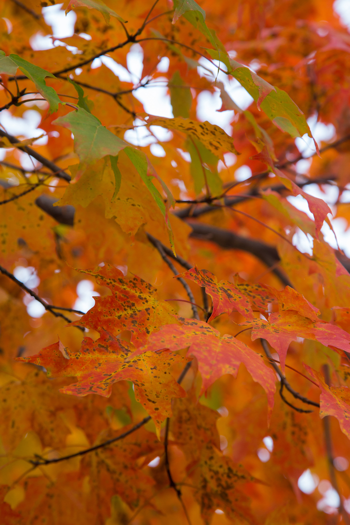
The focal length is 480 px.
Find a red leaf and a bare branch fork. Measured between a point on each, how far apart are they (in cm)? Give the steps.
Red leaf: at (113, 370), depth ≈ 25.3 cm
Bare branch fork: at (287, 384), depth ≈ 31.8 cm
Offset in the image plane ≈ 10.9 cm
Depth offset = 31.8 - 25.3 = 6.5 cm
Straight-line distance = √(offset in the image plane² + depth offset²) = √(10.9² + 6.5²) = 12.7 cm
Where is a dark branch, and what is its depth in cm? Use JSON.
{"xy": [108, 441], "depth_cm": 34.0}
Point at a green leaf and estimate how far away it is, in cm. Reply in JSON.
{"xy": [267, 97], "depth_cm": 30.2}
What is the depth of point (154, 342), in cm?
23.0
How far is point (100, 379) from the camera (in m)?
0.248
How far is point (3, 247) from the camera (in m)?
0.394
